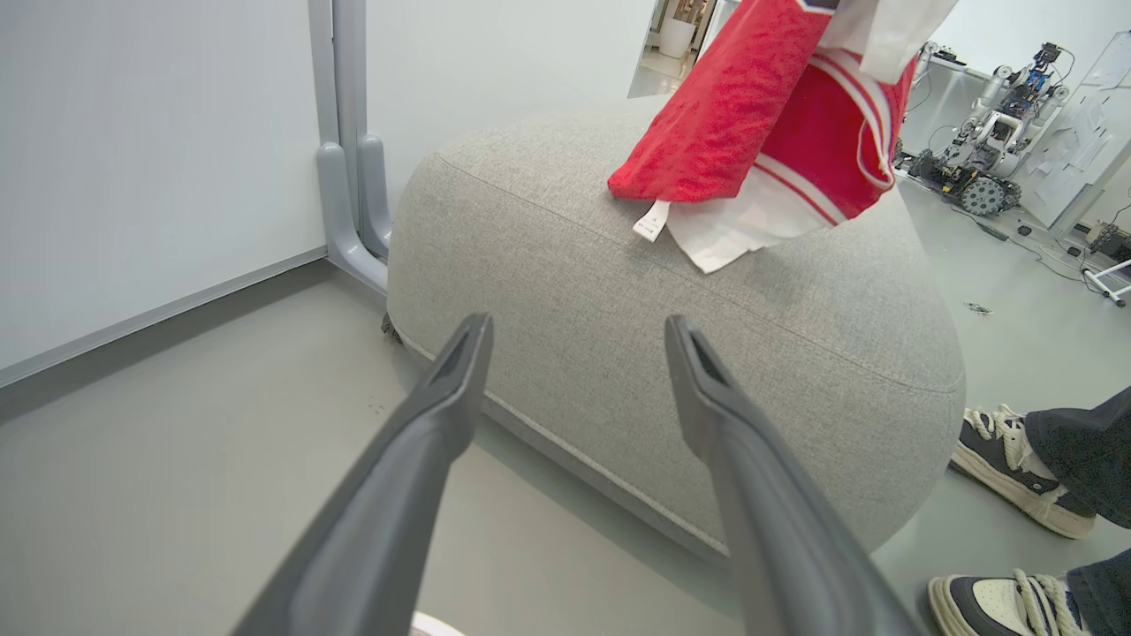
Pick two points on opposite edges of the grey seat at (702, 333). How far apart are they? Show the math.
Physical size ≈ 52.0 cm
Endpoints: (398, 206), (955, 439)
Size in pixels = √((955 − 398)² + (439 − 206)²) = 604 px
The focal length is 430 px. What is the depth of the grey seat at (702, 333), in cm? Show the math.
Depth = focal length × physical size / size in pixels = 430 × 52.0 / 604 = 37.0 cm
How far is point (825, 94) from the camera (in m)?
0.285
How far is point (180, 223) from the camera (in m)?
0.476
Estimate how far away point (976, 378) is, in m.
1.057
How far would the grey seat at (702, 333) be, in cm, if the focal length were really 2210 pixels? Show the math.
Depth = focal length × physical size / size in pixels = 2210 × 52.0 / 604 = 190.3 cm
